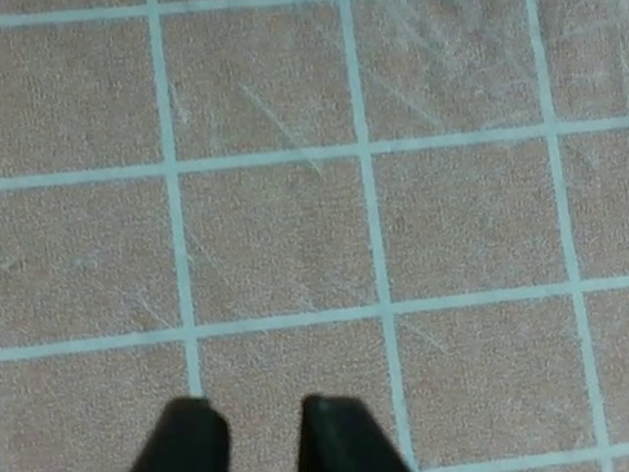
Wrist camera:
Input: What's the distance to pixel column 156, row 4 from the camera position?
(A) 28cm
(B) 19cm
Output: (A)
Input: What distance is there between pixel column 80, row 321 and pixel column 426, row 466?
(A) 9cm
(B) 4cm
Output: (A)
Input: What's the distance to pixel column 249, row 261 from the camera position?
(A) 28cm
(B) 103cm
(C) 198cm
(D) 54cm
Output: (A)
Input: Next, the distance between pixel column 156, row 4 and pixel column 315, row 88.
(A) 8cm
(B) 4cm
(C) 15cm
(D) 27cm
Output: (B)
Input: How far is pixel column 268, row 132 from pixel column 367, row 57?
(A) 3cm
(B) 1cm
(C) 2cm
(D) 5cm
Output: (A)
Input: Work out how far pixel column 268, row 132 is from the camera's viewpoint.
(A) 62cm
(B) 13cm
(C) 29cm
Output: (C)
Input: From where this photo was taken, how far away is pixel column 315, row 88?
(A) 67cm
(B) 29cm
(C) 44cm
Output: (B)
